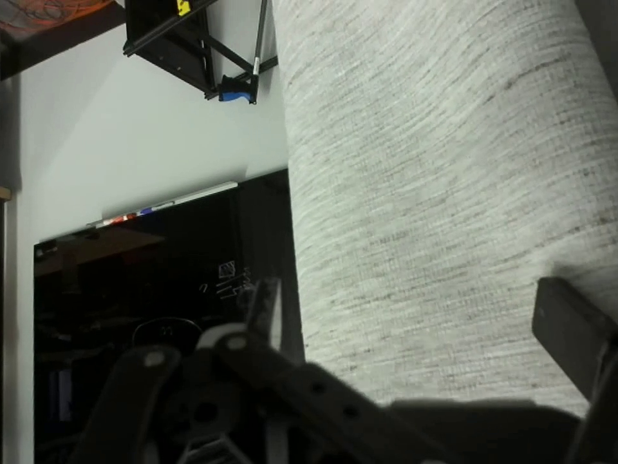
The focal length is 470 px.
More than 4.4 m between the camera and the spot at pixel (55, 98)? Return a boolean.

False

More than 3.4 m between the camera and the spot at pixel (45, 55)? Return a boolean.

False

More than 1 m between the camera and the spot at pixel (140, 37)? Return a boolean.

True

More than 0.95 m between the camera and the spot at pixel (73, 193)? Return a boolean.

True

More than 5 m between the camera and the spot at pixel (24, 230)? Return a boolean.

False

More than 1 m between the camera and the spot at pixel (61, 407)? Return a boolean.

True

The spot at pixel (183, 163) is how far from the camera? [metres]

1.83

